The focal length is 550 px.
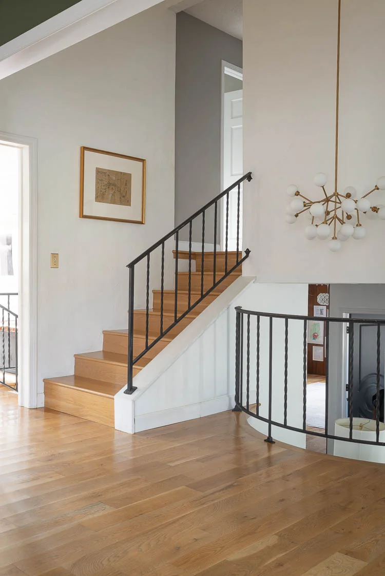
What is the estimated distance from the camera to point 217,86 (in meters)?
6.68

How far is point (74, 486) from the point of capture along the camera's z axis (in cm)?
286

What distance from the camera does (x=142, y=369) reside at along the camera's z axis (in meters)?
4.23

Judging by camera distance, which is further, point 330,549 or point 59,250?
point 59,250

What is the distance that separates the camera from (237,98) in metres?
7.02

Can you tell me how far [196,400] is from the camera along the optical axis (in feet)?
14.1

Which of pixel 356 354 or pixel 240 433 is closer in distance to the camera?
pixel 240 433

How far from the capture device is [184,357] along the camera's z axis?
13.7 ft

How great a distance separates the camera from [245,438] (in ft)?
12.2

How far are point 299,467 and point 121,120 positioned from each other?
3768 millimetres

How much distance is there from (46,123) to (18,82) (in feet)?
1.30

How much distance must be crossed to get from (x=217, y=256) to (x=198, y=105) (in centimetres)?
193

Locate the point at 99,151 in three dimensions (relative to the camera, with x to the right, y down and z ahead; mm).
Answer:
(-881, -1301, 5191)

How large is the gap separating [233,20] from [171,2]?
103 centimetres

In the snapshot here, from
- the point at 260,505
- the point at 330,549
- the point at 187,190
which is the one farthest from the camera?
the point at 187,190

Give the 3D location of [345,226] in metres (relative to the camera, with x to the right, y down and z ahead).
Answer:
(1.18, -0.47, 4.21)

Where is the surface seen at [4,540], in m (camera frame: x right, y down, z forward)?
(-0.77, 1.04, 2.25)

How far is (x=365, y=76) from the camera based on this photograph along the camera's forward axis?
4281mm

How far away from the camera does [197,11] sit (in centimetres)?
621

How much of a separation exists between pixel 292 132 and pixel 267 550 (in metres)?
3.54

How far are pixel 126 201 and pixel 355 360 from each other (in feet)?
14.2

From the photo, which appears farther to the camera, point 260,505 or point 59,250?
point 59,250

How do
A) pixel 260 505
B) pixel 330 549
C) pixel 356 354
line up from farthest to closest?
1. pixel 356 354
2. pixel 260 505
3. pixel 330 549
